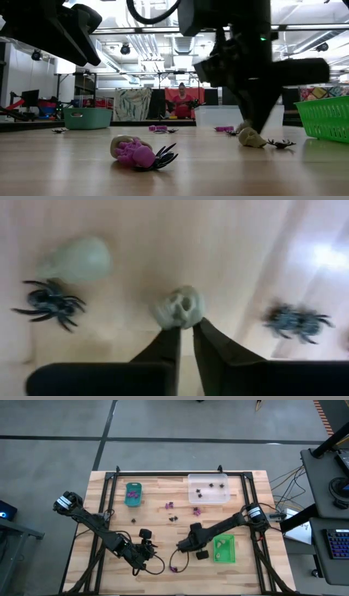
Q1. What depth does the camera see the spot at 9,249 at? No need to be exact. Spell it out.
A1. eighty-three millimetres

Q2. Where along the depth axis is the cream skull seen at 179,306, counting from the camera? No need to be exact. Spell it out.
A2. one hundred millimetres

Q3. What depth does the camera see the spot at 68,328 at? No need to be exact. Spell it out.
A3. one hundred six millimetres

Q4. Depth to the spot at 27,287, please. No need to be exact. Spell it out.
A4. ninety-two millimetres

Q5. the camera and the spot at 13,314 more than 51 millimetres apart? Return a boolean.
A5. true

